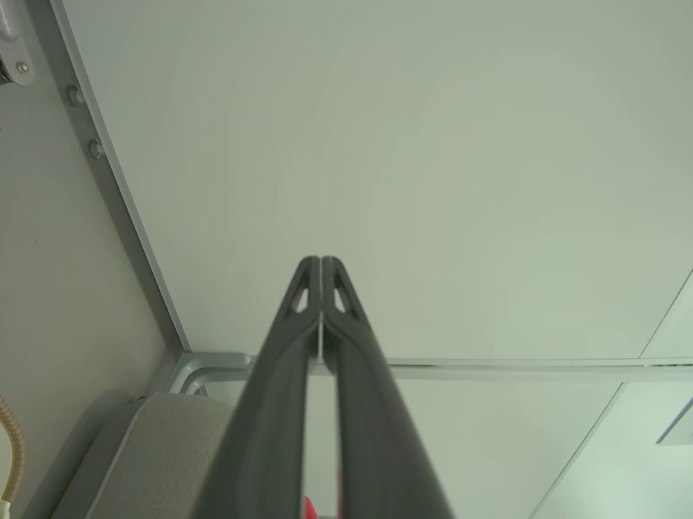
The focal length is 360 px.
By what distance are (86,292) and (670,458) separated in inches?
60.88

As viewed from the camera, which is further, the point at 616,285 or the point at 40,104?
the point at 616,285

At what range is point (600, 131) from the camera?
548 mm

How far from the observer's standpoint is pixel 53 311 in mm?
534

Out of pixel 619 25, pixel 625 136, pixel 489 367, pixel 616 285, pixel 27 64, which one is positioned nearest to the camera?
pixel 27 64

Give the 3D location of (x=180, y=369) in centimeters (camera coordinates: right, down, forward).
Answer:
(-43.5, 29.1, 88.6)

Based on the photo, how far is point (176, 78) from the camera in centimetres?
51.9

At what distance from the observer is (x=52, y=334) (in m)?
0.53

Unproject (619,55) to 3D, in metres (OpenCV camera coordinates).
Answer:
(0.375, -0.281, 0.488)

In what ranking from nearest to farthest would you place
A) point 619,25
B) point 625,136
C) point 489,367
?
1. point 619,25
2. point 625,136
3. point 489,367

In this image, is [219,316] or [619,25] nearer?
[619,25]

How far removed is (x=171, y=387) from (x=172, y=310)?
221mm

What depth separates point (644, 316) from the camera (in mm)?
761

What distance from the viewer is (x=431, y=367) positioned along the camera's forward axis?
35.11 inches

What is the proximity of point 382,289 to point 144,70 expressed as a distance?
1.948ft

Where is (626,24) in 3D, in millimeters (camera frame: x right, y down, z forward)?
(371, -311, 467)

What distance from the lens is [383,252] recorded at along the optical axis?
27.68 inches

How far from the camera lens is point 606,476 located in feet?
3.61

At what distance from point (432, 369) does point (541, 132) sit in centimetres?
58.4

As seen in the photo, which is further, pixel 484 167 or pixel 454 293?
pixel 454 293

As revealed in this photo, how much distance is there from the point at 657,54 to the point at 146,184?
0.82 metres

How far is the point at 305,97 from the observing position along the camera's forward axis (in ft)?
1.77

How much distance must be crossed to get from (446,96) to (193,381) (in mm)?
866
